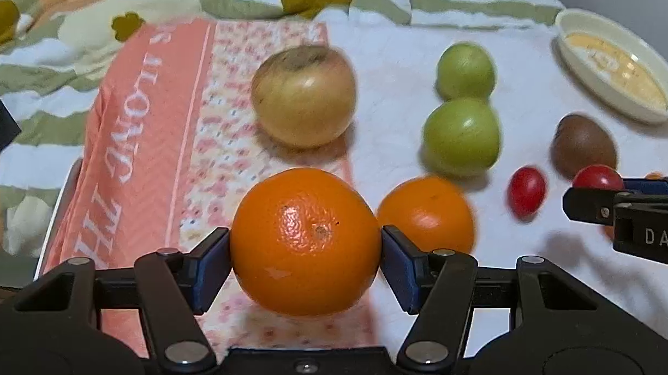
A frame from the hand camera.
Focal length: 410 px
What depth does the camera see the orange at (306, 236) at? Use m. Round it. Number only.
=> 0.13
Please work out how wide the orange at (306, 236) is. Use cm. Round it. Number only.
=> 5
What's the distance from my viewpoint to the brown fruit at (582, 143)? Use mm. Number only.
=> 258
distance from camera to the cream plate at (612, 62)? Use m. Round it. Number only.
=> 0.40
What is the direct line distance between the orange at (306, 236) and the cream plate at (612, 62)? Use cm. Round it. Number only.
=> 49
